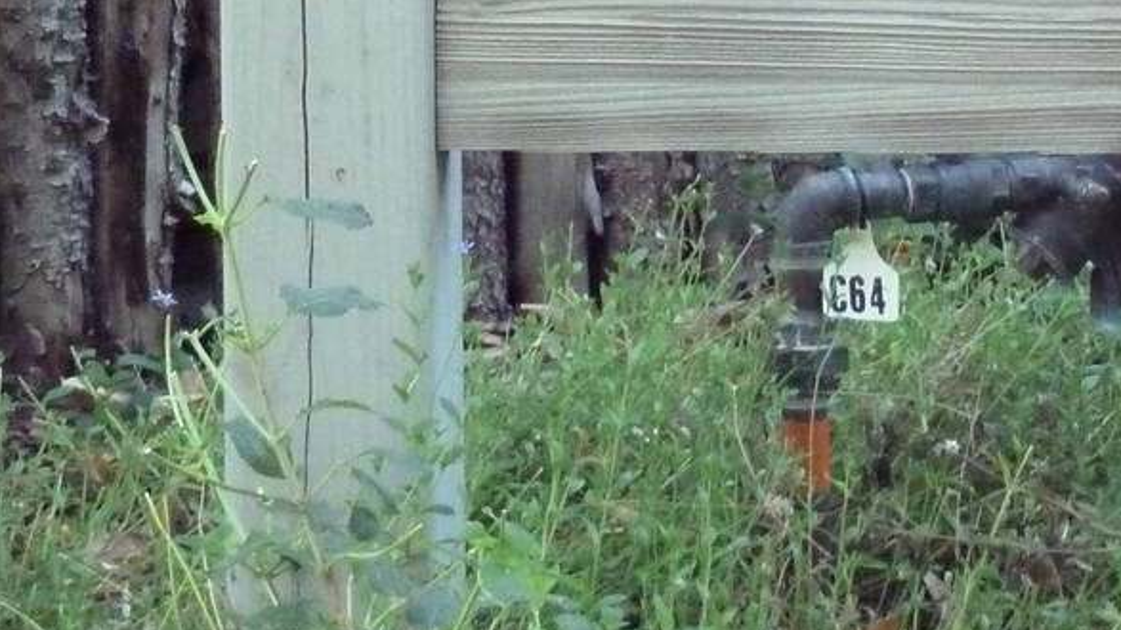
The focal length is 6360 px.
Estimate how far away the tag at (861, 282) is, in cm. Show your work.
Endpoints: (863, 228), (863, 325)
Physical span ≈ 7.3 cm
Span in pixels = 325 - 228 = 97 px
Depth = focal length · physical span / span in pixels = 6360 · 7.3 / 97 = 478.6 cm
